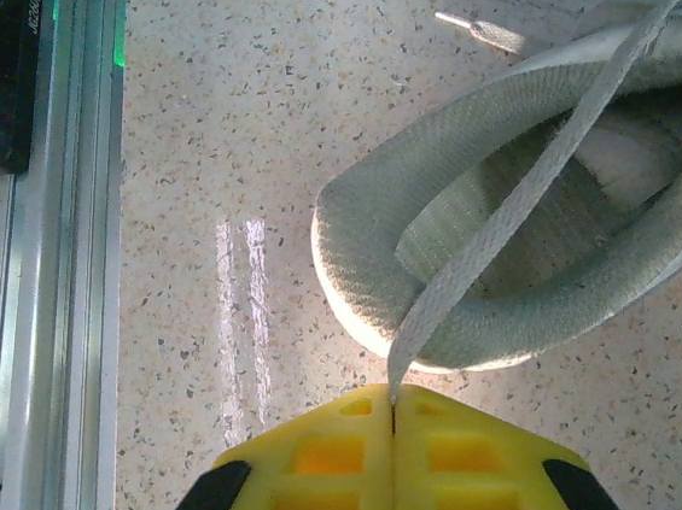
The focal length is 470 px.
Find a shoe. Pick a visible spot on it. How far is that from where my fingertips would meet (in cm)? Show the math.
Where the fingertips would meet: pixel (395, 409), depth ≈ 9.3 cm
Shoe: pixel (427, 241), depth ≈ 18.3 cm
Ahead = object depth − fingertip depth = 18.3 − 9.3 = 9.0 cm
Right of the fingertips ≈ 1.4 cm
Down from the fingertips ≈ -3.2 cm
Distance = √(ahead² + right² + down²) = √(9.0² + 1.4² + (-3.2)²) = 9.7 cm
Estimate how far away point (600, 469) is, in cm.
17.8
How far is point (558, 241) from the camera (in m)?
0.17
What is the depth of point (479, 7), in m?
0.23
